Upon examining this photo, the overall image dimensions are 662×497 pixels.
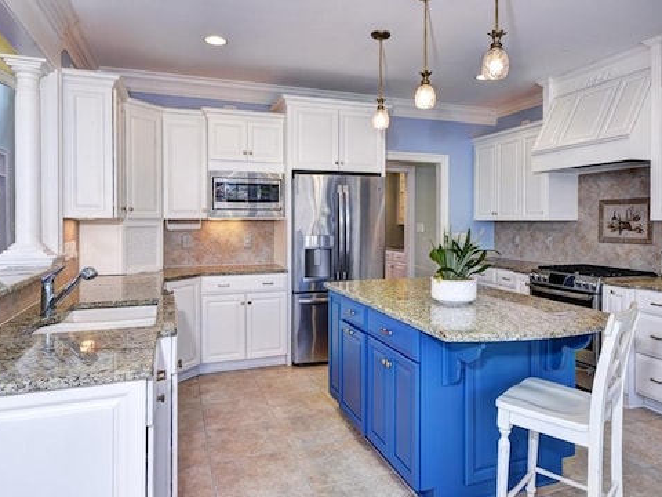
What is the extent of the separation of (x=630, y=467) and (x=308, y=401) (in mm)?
2115

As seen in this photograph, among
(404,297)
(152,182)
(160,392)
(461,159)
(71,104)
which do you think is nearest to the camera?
(160,392)

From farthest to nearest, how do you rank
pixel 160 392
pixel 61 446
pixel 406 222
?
pixel 406 222, pixel 160 392, pixel 61 446

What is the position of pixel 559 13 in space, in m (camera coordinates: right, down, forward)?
(1.48, -1.52, 3.03)

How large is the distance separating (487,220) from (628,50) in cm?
233

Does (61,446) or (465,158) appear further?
(465,158)

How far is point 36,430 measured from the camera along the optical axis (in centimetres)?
144

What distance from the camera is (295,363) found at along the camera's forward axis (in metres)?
4.51

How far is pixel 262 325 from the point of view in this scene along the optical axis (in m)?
4.47

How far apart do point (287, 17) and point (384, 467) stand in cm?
284

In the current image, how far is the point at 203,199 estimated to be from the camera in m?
4.46

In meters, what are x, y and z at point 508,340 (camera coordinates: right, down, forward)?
(0.70, 0.36, 1.84)

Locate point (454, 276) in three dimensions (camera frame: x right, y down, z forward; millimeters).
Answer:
(654, 149, 2507)

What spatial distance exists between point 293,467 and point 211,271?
2183 millimetres

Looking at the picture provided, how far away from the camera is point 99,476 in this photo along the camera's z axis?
59.0 inches

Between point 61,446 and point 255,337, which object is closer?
point 61,446

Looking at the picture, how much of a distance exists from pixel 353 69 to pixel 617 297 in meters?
2.83

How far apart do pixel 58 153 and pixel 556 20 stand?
336 cm

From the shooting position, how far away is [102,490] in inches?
59.0

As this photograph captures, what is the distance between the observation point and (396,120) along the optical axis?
5326 millimetres

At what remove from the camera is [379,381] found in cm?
257

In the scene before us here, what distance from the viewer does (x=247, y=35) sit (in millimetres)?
3548

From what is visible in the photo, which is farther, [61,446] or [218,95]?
[218,95]
